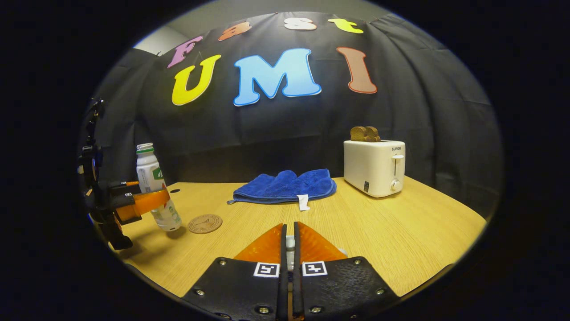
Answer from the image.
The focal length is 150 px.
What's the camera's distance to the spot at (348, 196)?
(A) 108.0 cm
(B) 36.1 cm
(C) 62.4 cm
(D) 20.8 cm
B
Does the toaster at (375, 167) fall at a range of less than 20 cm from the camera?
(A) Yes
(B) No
B
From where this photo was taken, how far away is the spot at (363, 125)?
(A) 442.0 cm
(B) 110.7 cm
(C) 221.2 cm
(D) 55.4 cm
D
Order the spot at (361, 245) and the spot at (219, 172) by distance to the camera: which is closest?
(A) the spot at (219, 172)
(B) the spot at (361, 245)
B
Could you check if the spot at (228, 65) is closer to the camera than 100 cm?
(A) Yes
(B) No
A
